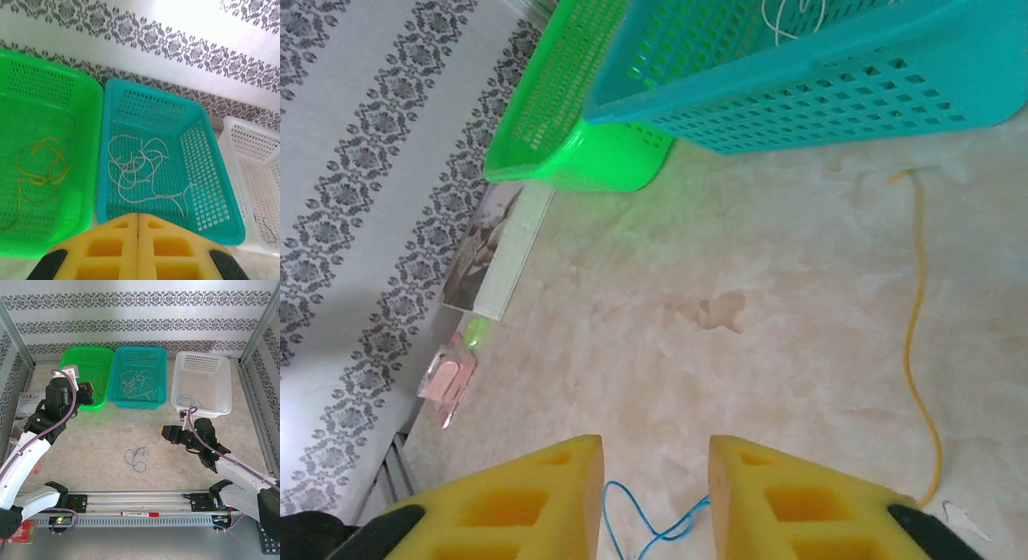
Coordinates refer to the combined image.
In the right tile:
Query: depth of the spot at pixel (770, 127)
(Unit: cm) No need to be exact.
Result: Roughly 26 centimeters.
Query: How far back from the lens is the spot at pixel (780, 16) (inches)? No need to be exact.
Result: Estimated at 14 inches.
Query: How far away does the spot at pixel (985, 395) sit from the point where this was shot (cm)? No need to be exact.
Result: Somewhere near 17 centimeters.
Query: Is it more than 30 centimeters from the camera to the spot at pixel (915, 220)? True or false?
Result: false
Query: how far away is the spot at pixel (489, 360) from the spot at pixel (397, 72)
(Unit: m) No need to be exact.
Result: Around 0.46 meters, point to point.
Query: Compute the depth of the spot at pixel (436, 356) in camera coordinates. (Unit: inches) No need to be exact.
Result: Estimated at 24 inches.
